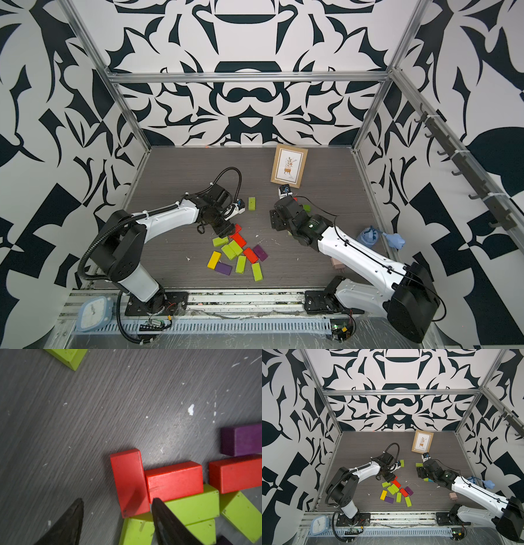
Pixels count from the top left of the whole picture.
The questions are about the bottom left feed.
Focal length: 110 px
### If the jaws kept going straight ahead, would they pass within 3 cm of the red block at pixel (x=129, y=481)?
yep

